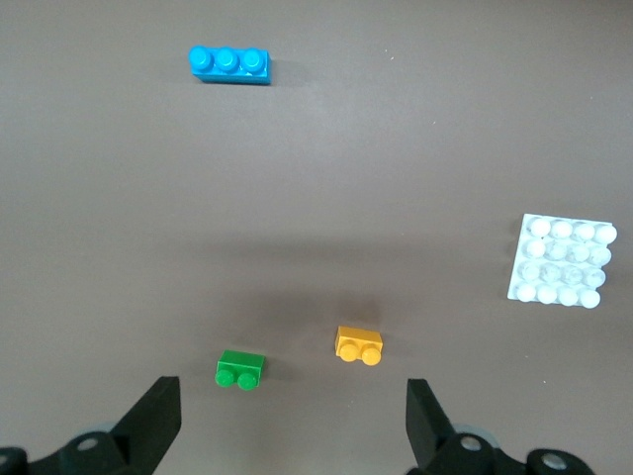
Suppose each object is pasted where the other one was. Is the small orange-yellow two-stud plastic block @ column 354, row 343 now to the right or left of the green two-stud brick @ column 238, row 366? Answer: left
From the camera's view, the blue three-stud brick @ column 214, row 64 is not on which side of the small orange-yellow two-stud plastic block @ column 354, row 343: left or right? Answer: right
Shifting the gripper to the camera's right: is that moving closer to the blue three-stud brick @ column 214, row 64? Answer: no
Sorting the blue three-stud brick @ column 214, row 64 and the green two-stud brick @ column 238, row 366 by pixel row counted from the top, largest first, which ends up first in the list: the blue three-stud brick @ column 214, row 64 or the green two-stud brick @ column 238, row 366? Answer: the green two-stud brick
To approach the green two-stud brick @ column 238, row 366 from its side facing toward the gripper, should you come in from the right or left, in the camera's view? Answer: right
